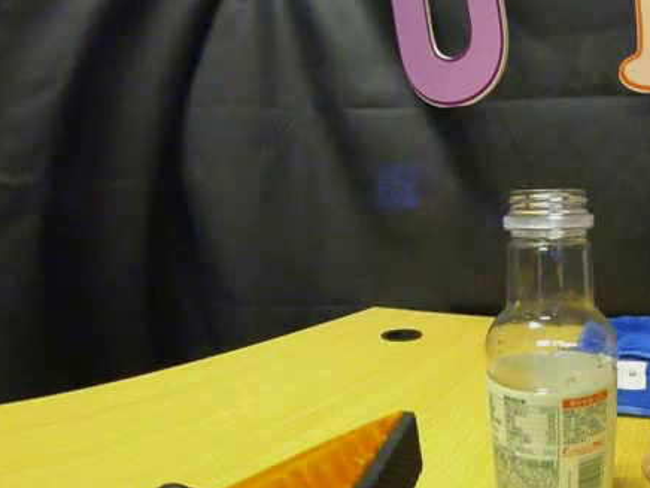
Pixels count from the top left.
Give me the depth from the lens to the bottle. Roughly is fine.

Approximately 0.17 m.

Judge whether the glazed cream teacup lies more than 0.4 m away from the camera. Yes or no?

I don't see a glazed cream teacup.

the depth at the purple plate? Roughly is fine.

I don't see a purple plate.

